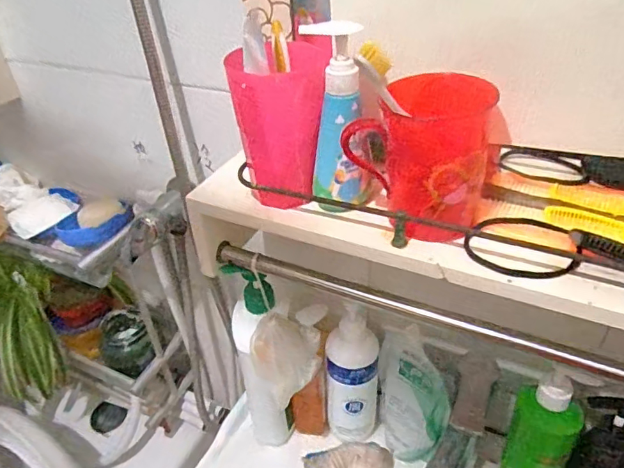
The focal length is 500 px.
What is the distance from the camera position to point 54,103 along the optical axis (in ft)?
2.514

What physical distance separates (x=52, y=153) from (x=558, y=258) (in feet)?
2.529

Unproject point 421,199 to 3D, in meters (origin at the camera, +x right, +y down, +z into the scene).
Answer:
(0.084, -0.026, 0.387)

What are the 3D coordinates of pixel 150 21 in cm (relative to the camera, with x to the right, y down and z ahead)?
(-16.8, -22.2, 52.2)

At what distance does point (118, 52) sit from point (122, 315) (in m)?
0.436

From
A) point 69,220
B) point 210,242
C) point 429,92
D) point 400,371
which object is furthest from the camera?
point 69,220

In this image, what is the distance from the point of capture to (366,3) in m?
0.406

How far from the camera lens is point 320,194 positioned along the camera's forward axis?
0.436 meters

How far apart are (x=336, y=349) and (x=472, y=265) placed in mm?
253

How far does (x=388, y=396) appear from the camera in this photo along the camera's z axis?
25.06 inches

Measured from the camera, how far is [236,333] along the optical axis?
1.986ft

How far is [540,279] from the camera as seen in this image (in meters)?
0.366

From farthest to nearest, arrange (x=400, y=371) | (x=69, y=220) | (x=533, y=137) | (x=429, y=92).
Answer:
(x=69, y=220) → (x=400, y=371) → (x=533, y=137) → (x=429, y=92)

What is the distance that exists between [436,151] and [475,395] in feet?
0.997

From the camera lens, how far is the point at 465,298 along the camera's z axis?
56.2 centimetres

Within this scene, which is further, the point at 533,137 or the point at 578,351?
the point at 578,351

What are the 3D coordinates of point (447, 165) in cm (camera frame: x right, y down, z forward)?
(10.0, -5.0, 36.9)

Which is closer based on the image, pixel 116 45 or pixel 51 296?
pixel 116 45

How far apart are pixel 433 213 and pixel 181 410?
728 mm

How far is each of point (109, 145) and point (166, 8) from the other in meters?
0.387

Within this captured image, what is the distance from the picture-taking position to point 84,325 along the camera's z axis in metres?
0.901

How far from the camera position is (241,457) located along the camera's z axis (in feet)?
2.234

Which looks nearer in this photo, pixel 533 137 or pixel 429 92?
pixel 429 92
